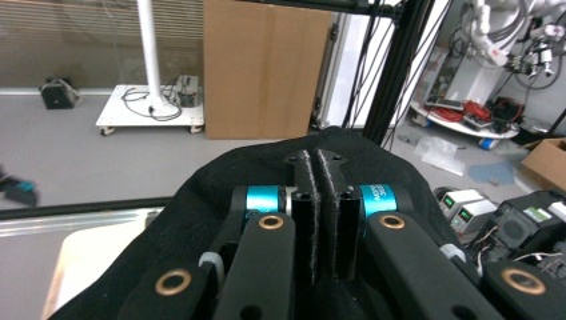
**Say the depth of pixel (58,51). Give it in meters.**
2.10 m

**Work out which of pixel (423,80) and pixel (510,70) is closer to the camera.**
Pixel (510,70)

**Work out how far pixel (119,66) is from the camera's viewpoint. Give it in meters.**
2.27 m

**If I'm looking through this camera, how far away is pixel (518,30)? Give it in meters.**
2.26 m

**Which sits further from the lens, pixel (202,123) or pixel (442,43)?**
Pixel (442,43)

